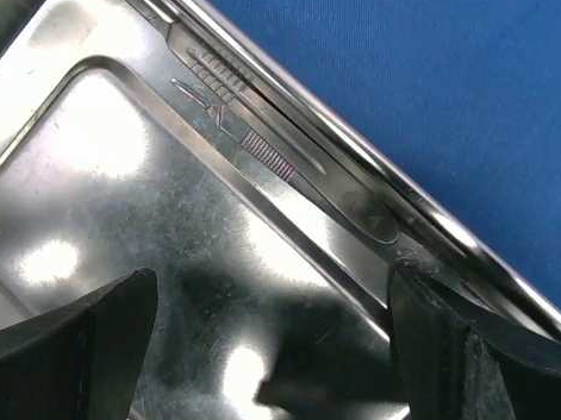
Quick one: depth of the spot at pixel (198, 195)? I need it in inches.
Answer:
6.6 inches
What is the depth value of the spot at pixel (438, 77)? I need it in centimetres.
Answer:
15.0 centimetres
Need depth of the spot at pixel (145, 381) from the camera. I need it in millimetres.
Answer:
168 millimetres
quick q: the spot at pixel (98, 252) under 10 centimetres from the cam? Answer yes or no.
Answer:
no
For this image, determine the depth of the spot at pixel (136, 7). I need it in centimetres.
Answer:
17.2 centimetres
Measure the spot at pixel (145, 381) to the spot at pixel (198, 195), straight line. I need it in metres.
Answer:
0.069 metres
